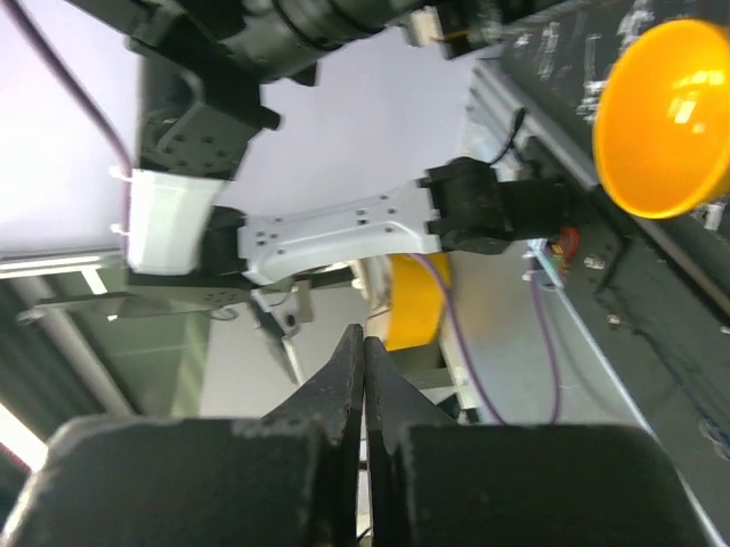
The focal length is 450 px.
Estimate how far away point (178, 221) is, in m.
0.331
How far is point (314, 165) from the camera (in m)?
0.734
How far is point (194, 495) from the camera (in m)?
0.031
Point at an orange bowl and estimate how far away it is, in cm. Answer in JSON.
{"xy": [662, 114], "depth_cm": 29.5}
